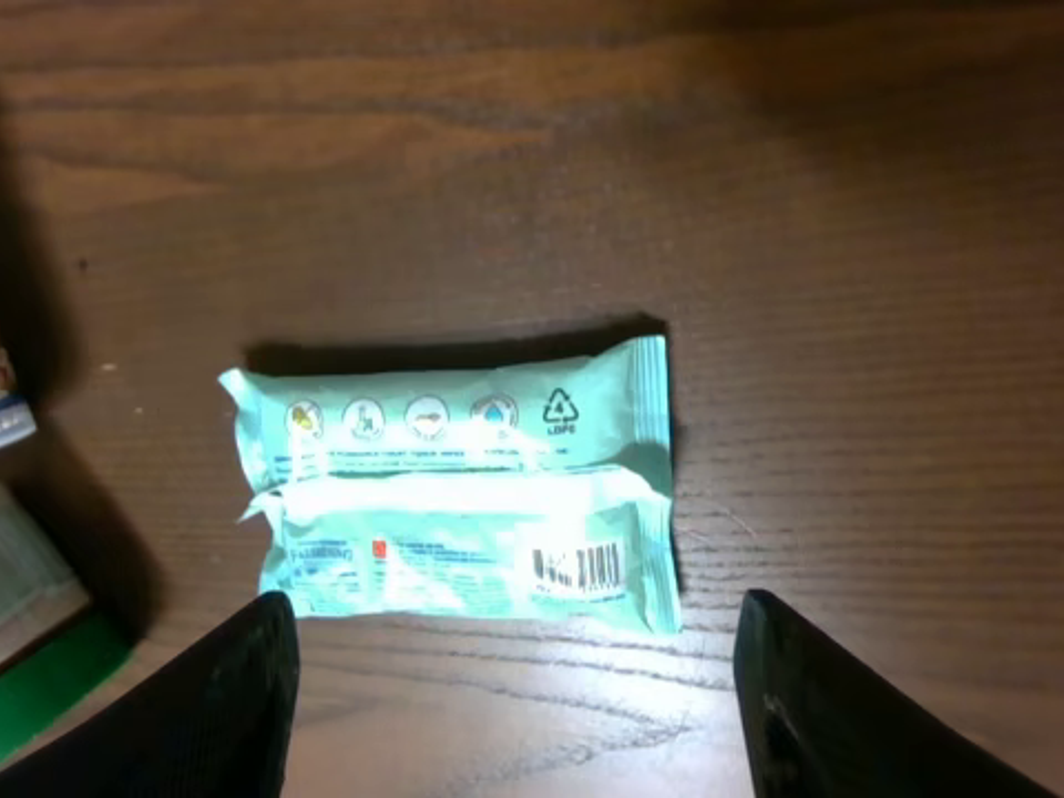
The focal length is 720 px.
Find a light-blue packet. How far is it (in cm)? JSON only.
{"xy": [462, 488], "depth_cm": 20.2}
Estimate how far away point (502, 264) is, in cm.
20.4
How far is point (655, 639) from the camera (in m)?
0.22
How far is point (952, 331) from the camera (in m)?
0.18
